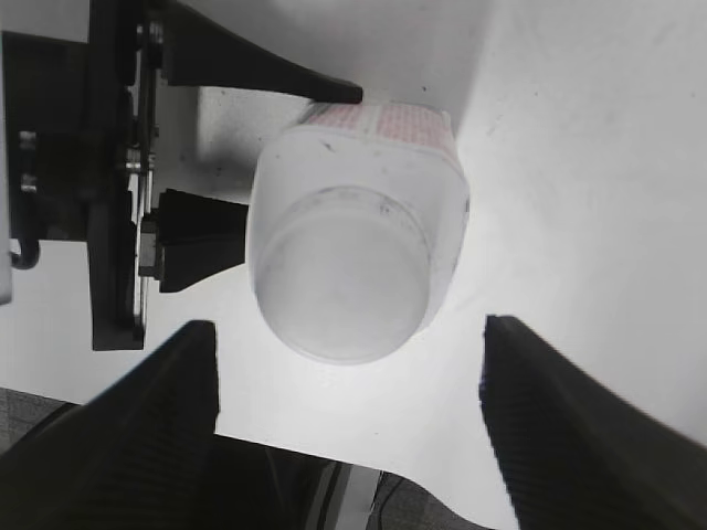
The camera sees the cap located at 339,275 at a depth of 12 centimeters.
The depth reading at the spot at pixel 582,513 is 7 centimeters.
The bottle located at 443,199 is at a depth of 13 centimeters.
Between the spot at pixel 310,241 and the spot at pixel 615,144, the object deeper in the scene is the spot at pixel 615,144.
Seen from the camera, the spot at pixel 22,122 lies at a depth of 15 centimeters.
